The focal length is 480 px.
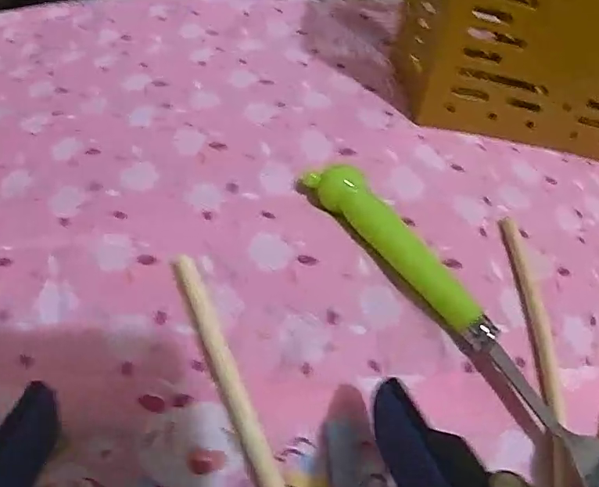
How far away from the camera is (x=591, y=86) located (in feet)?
0.665

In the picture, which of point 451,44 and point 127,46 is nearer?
point 451,44

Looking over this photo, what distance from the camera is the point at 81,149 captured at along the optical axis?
189 mm

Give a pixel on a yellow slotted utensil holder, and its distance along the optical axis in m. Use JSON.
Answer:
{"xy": [541, 23], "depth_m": 0.182}

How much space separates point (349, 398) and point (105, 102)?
0.176 meters

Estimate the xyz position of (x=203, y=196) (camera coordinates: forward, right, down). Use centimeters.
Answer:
(17.7, -3.5, -1.7)

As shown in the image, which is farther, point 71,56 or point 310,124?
point 71,56

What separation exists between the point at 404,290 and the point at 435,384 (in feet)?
0.114

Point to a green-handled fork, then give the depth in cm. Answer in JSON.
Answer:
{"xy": [400, 254], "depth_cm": 16.0}

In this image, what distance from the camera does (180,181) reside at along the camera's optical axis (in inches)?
7.12

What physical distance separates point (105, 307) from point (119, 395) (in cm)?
3.1

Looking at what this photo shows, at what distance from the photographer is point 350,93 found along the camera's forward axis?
236mm

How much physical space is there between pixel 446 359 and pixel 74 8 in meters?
0.326

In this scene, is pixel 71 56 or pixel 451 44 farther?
pixel 71 56

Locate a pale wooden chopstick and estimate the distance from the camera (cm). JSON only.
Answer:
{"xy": [260, 453], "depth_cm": 11.6}

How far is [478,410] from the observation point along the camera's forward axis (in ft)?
0.441

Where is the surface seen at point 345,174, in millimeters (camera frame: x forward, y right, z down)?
(179, 17, -25)

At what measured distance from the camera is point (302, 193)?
18.4 cm

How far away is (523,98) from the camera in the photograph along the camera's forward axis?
0.213m

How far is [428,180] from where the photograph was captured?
0.198m
